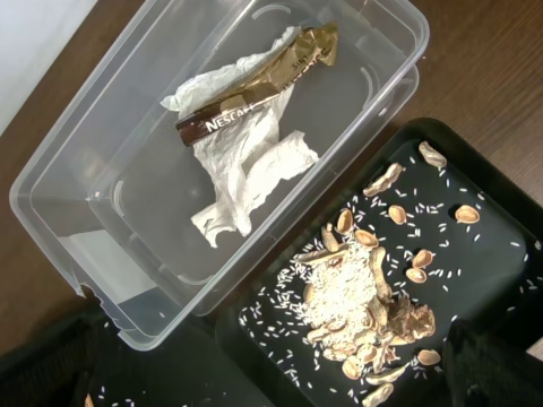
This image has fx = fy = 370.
Roughly how far is the surface at (372, 29) from the surface at (372, 374) in the actual scene? (in inches)

About 12.4 inches apart.

how far away is the surface at (350, 271) from the camera in this shot
(in inches)

Roughly 13.4 inches.

From the camera's viewpoint, is the surface at (277, 260) closer in than the surface at (80, 107)?

No.

How far is the surface at (447, 242) from me, looking through this camera? (in inches)

Close to 12.7 inches.

Camera-to-surface at (372, 29) range? (in inches)

Approximately 13.2 inches.

